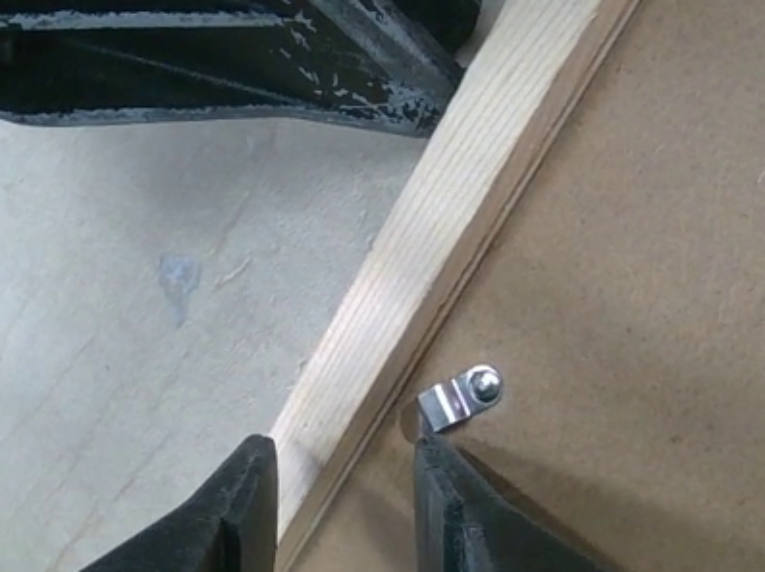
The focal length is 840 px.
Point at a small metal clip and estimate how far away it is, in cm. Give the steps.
Pixel: (461, 397)
Edges: (422, 416), (500, 379)
Apparent size = √((500 − 422)² + (416 − 379)²) = 86 px
True size ≈ 1.6 cm
Distance from the camera = focal length × true size / apparent size = 840 × 1.6 / 86 = 15.6 cm
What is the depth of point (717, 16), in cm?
12.3
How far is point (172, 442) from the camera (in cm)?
21.5
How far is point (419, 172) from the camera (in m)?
0.141
